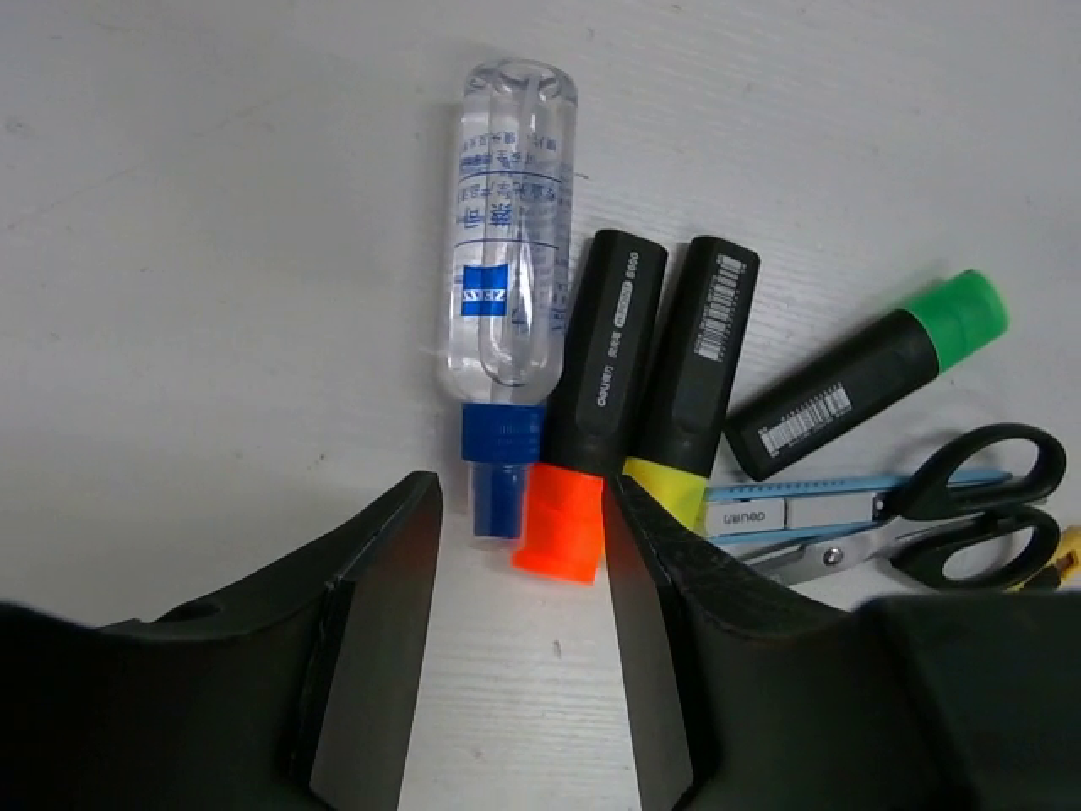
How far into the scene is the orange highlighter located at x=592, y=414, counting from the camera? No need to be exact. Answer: I'd say 19 centimetres.
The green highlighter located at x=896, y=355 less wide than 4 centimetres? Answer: Yes.
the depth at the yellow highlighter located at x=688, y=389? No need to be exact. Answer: About 20 centimetres from the camera.
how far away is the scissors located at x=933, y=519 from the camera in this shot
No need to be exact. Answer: Maybe 22 centimetres.
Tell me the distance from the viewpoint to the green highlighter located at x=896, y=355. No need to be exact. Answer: Its depth is about 21 centimetres.
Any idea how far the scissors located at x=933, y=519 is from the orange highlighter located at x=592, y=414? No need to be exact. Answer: It comes to 12 centimetres.
